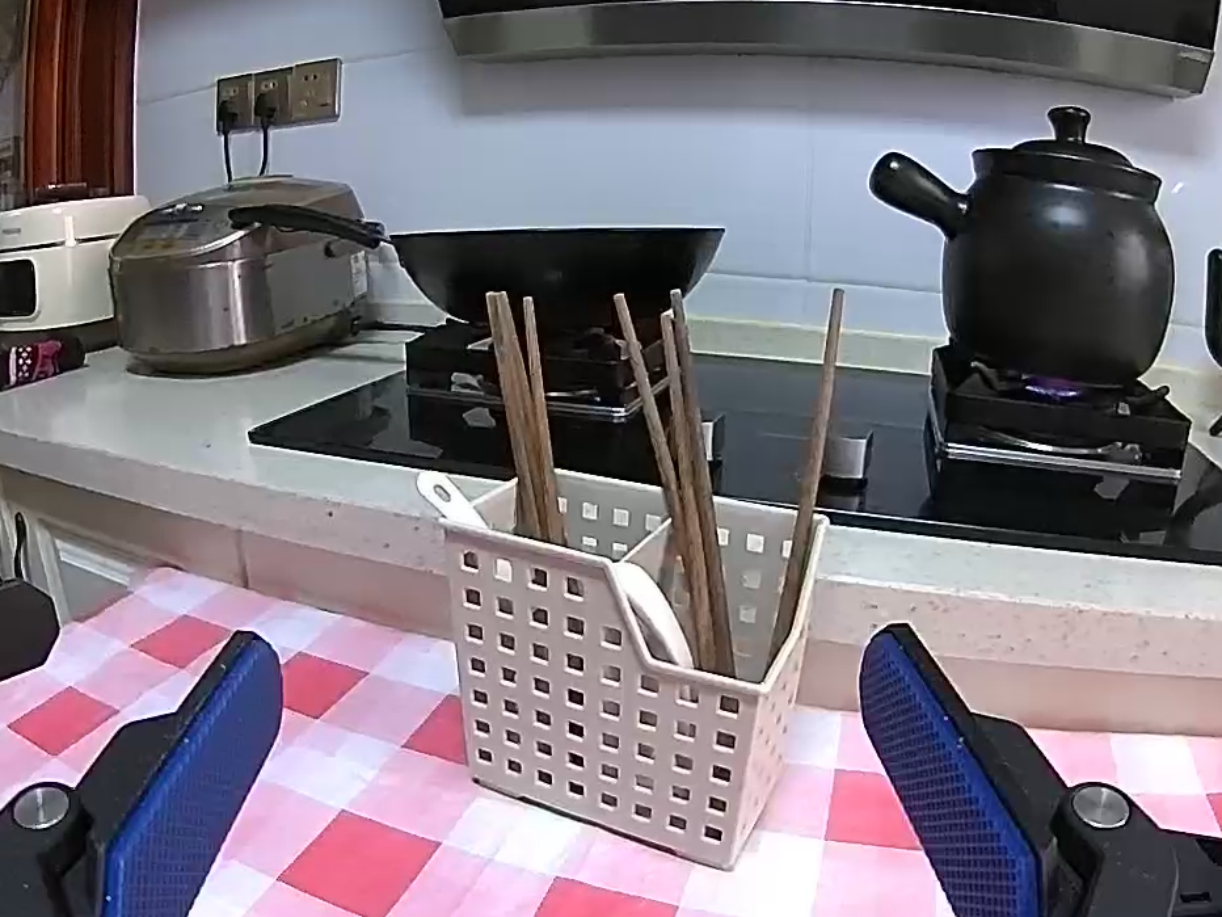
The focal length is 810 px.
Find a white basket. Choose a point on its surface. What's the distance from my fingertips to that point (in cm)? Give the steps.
Where the fingertips would meet: pixel (578, 650), depth ≈ 12.9 cm
White basket: pixel (577, 722), depth ≈ 33.5 cm
Ahead = object depth − fingertip depth = 33.5 − 12.9 = 20.6 cm
Right of the fingertips ≈ 0.1 cm
Down from the fingertips ≈ 9.1 cm
Straight-line distance = √(ahead² + right² + down²) = √(20.6² + 0.1² + 9.1²) = 22.5 cm
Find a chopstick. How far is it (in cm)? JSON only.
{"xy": [825, 396], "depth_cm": 34.6}
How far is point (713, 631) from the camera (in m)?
0.356
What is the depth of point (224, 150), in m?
1.195
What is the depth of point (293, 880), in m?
0.305
